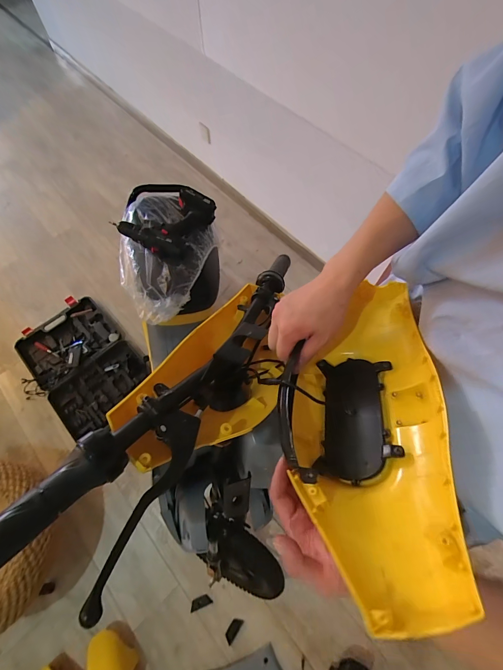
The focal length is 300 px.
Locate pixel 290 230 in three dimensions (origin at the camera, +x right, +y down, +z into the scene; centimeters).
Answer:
(20.9, -56.0, 161.0)

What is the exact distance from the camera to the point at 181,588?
107.4 centimetres

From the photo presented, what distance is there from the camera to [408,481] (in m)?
0.298

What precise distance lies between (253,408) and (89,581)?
112.8 cm

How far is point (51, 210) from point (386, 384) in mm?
2022

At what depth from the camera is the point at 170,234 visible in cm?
81.3

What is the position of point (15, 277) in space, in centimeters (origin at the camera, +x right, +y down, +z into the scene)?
(-120.5, -29.5, 153.5)

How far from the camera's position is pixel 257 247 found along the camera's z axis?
1.805 meters

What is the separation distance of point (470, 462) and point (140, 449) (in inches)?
12.85

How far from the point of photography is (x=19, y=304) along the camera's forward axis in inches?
58.63

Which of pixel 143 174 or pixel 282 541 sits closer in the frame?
pixel 282 541

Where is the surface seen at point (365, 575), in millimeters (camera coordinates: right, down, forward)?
(99, 208, 260)

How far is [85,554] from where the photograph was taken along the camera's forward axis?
43.56 inches

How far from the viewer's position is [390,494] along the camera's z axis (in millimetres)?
304

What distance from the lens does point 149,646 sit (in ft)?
3.269

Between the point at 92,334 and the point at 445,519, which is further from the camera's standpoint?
the point at 92,334

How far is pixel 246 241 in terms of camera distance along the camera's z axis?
5.997 feet

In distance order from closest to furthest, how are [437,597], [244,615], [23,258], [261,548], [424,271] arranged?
[437,597] < [424,271] < [261,548] < [244,615] < [23,258]

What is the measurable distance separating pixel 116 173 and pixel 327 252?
1.381m

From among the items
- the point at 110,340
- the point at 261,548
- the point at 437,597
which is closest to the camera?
the point at 437,597

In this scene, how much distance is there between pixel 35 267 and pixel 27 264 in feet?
0.113

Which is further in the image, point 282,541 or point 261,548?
point 261,548

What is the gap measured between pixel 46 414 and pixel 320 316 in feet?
4.718
